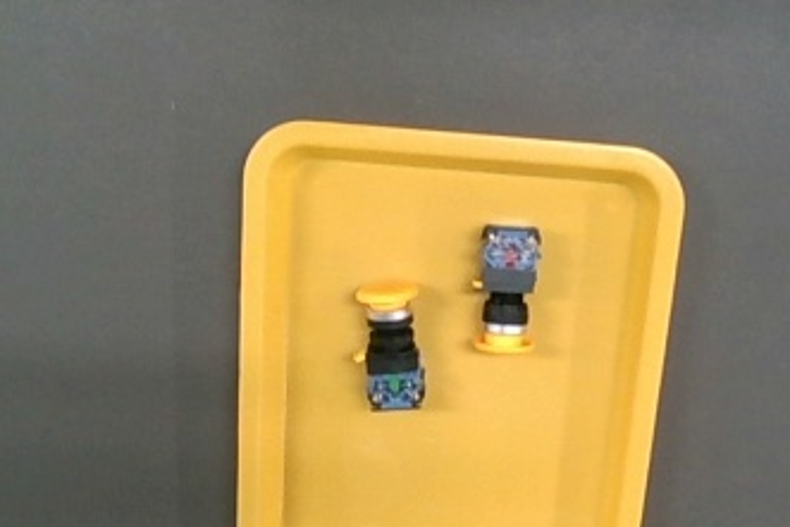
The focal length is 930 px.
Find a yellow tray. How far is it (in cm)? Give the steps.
Location: (282, 506)
Edges: (239, 367), (660, 401)
Size in pixels = √((660 − 239)² + (401 − 367)²) = 422 px
Real size ≈ 26.7 cm
Distance = focal length × real size ÷ size in pixels = 930 × 26.7 ÷ 422 = 58.8 cm
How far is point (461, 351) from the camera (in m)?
0.61
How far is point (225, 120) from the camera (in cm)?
57.4
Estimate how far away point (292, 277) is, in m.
0.59
